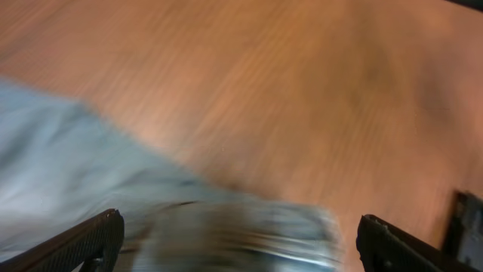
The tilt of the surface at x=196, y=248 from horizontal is 0 deg.
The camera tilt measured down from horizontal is 73 deg.
